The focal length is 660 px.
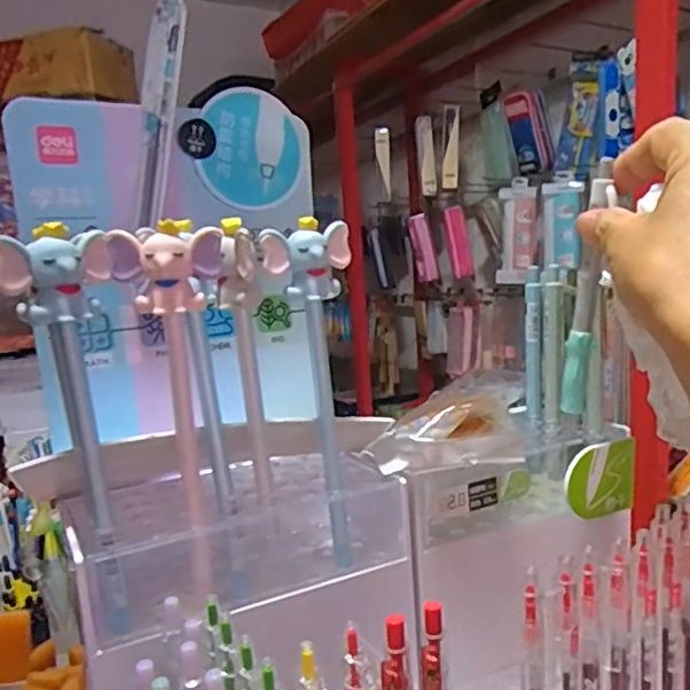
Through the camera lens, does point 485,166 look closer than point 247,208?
No

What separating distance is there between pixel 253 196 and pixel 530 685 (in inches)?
10.53

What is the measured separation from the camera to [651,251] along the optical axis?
0.808 feet

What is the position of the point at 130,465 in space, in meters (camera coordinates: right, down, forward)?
(-0.101, 0.058, 0.309)

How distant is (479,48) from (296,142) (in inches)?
69.21

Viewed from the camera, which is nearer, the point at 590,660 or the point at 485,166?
the point at 590,660

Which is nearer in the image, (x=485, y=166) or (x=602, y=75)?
(x=602, y=75)

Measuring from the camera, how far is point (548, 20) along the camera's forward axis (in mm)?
1738

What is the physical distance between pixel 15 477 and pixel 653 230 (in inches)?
10.73

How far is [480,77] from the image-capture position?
1994mm

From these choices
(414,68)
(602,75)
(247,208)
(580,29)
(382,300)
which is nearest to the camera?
(247,208)

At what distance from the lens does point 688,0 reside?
135.1cm

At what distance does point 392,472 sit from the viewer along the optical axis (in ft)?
1.021

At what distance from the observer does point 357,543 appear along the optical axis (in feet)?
1.091

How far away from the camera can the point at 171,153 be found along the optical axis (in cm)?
32.9

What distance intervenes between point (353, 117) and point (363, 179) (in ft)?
0.630

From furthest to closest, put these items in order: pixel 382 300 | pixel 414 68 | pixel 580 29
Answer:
1. pixel 382 300
2. pixel 414 68
3. pixel 580 29

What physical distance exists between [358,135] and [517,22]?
24.09 inches

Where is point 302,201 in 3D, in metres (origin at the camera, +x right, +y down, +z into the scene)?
(-0.023, -0.076, 0.362)

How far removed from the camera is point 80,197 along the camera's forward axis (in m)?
0.314

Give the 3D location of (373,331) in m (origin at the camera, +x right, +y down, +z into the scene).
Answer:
(0.102, -0.039, 2.356)

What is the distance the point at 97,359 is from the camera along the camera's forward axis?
32.1 cm

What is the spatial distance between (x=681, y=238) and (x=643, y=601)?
16.6 centimetres
